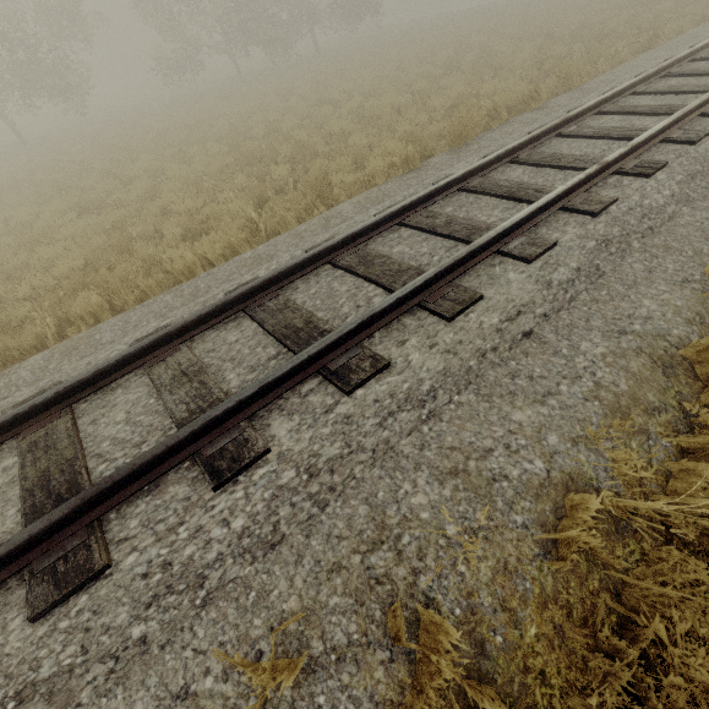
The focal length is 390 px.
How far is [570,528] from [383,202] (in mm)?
5436

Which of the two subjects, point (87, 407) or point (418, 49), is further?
point (418, 49)

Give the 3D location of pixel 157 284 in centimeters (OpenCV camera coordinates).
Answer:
(-309, -108, 611)

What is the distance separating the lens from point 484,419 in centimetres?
297

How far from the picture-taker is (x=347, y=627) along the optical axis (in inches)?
83.6

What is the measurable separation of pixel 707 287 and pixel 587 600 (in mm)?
3069

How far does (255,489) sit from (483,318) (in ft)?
8.05

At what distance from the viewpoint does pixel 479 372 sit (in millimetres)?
3321

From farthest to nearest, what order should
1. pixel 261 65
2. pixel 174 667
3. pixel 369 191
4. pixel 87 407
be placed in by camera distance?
pixel 261 65 → pixel 369 191 → pixel 87 407 → pixel 174 667

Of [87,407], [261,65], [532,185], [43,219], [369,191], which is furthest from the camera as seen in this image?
[261,65]

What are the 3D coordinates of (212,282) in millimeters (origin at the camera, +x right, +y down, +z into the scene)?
(-2029, -1023, 5581)

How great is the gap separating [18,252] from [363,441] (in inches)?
409

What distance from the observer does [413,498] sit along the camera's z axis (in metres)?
2.60

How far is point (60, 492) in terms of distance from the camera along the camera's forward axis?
293cm

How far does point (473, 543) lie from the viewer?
2.37 metres

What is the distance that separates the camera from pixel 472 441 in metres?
2.85

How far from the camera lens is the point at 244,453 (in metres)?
2.89

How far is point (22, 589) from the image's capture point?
246 cm

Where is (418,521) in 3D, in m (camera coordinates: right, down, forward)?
(0.41, 1.07, 2.48)

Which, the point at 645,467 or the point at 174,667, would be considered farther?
the point at 645,467

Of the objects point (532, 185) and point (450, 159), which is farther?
point (450, 159)

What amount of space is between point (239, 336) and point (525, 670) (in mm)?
3542
